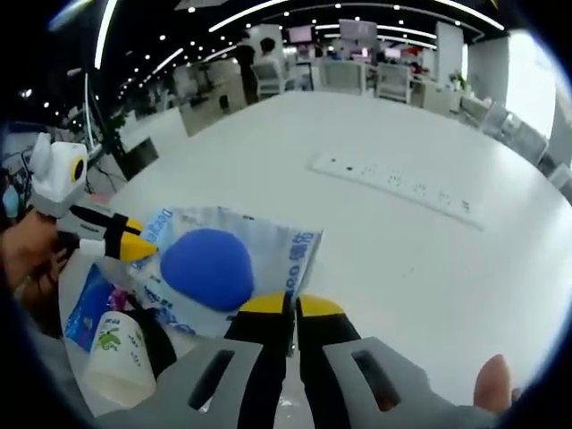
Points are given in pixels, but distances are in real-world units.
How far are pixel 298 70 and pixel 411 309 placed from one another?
3.634 metres

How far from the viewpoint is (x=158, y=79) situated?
9.767ft

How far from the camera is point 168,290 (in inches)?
5.85

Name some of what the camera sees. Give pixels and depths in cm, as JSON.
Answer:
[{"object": "white power strip", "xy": [398, 183], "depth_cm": 24.2}]

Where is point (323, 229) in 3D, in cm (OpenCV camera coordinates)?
(3.7, 2.0, 20.5)

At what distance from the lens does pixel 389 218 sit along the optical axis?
0.662ft

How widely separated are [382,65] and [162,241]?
2.943m

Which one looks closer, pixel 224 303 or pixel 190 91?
pixel 224 303

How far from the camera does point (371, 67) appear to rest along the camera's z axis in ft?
6.285

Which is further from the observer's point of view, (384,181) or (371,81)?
(371,81)

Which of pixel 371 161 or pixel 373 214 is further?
pixel 371 161

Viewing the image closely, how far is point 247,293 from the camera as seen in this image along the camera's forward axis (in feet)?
0.444

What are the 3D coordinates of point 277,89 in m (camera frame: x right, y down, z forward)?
(-0.177, -1.712, 2.286)

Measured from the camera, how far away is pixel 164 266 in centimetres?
16.3

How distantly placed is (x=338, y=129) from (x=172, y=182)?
0.377m

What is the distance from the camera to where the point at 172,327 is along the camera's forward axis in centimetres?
13.4

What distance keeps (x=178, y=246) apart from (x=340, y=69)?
2.243 meters

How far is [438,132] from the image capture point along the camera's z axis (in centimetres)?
37.3
